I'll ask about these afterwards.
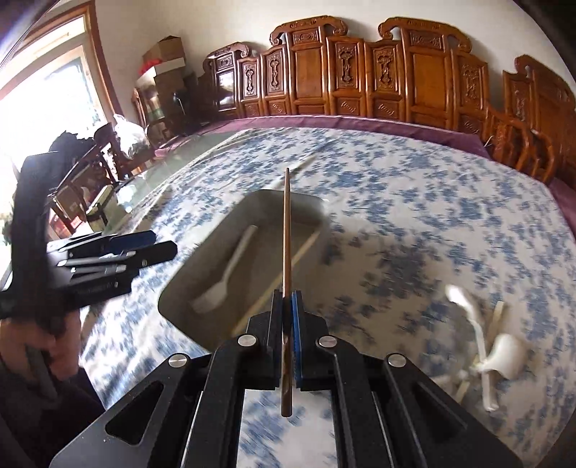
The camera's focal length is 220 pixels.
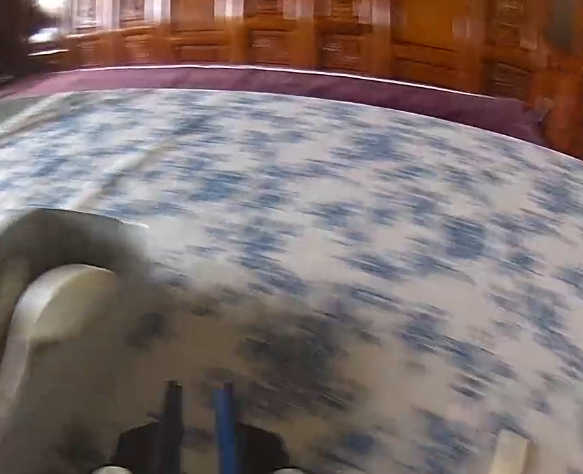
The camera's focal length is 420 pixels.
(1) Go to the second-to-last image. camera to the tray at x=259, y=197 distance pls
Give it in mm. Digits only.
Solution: 302
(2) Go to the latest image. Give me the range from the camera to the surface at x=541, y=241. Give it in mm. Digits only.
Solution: 350
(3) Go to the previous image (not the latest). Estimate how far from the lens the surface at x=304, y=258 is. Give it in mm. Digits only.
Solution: 211
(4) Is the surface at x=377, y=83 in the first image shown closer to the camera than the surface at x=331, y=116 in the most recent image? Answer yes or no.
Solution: no
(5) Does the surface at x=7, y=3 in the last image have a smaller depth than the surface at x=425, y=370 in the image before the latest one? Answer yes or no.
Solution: no
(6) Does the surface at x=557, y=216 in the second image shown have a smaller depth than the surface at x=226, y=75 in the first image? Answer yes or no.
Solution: yes
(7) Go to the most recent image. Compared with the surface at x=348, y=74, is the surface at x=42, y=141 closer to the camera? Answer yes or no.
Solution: yes
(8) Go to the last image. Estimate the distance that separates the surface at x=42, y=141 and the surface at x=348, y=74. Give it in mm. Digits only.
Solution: 870
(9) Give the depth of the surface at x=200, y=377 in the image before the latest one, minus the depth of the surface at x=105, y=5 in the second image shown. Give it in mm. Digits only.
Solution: -1230
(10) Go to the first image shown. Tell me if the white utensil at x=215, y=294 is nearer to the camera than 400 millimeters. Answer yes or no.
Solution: yes
